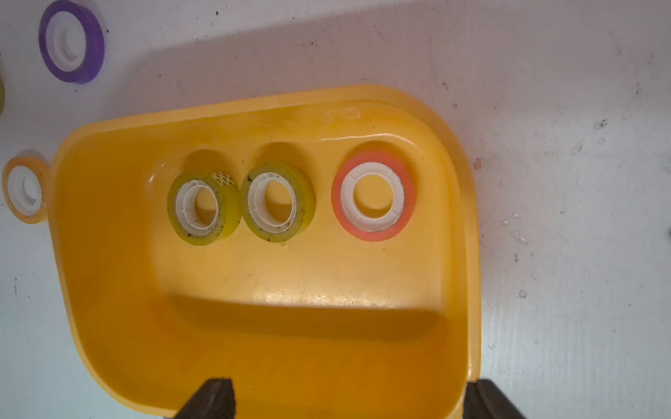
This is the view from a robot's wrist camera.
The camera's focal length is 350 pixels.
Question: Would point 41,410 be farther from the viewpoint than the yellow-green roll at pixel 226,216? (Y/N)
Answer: Y

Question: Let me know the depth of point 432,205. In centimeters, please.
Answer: 20.8 cm

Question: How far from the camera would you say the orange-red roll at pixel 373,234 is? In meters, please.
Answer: 0.215 m

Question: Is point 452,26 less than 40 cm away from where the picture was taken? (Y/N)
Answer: Y

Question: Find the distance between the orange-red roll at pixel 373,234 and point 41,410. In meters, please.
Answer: 0.380 m

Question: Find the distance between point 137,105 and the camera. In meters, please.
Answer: 0.266 m

